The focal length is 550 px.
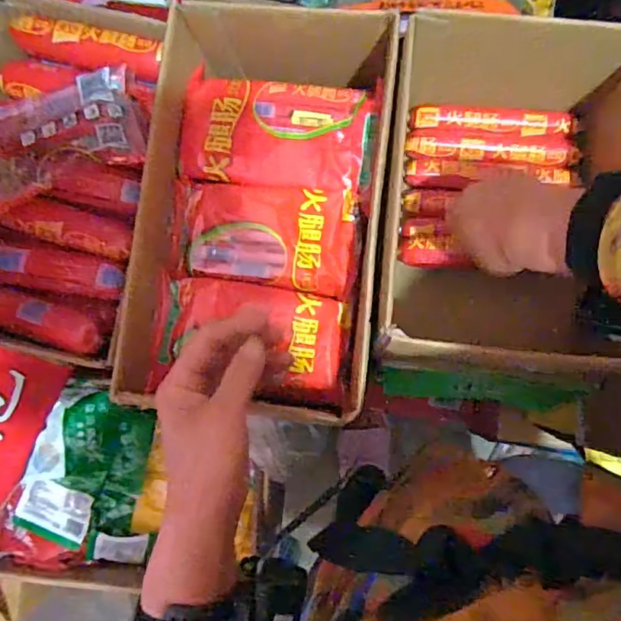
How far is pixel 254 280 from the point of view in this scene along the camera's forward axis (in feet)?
1.64

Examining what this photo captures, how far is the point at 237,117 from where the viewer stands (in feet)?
1.65

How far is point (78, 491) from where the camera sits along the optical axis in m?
0.73

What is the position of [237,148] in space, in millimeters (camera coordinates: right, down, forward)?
(-67, -149, 503)

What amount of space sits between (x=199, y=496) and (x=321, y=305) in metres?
0.21

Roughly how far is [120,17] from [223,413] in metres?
0.43

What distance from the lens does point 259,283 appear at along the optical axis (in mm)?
499

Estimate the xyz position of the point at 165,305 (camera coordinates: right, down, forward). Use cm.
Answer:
(-13.4, -0.4, 51.0)

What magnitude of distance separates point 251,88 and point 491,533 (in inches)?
16.39

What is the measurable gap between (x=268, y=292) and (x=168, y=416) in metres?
0.18

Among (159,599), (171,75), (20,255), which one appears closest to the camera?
(159,599)

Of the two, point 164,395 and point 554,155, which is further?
point 554,155

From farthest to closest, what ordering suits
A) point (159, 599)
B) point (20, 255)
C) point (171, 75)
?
point (20, 255)
point (171, 75)
point (159, 599)

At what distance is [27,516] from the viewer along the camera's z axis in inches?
28.55

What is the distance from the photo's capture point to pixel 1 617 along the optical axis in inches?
34.42

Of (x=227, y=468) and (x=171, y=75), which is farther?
(x=171, y=75)

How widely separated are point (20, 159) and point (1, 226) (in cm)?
6.6

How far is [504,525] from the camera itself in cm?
29.0

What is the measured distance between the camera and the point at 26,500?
726 millimetres

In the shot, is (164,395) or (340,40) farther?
(340,40)

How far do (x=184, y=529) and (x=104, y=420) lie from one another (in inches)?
18.17

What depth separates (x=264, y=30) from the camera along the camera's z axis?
0.54 meters

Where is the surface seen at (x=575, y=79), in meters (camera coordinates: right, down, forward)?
(0.255, -0.222, 0.527)
